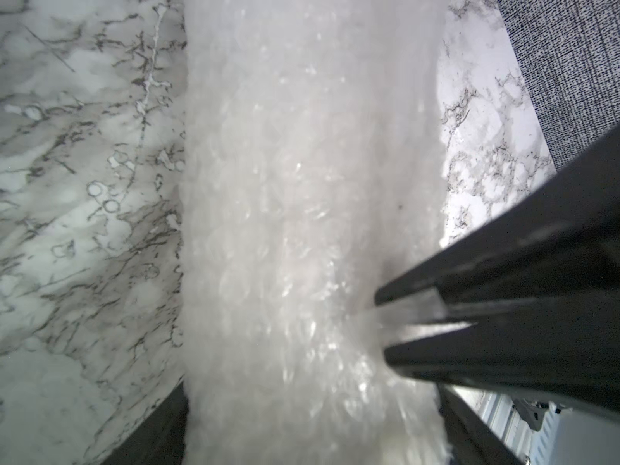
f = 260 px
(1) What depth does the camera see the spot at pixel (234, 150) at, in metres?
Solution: approximately 0.069 m
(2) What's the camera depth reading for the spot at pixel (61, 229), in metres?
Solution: approximately 0.089 m
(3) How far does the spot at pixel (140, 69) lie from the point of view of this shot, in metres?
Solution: approximately 0.106 m
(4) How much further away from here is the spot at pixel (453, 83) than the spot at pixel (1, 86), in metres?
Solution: approximately 0.168 m
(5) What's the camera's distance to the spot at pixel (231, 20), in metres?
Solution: approximately 0.080 m
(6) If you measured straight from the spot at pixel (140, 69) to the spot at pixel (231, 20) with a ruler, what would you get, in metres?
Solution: approximately 0.053 m
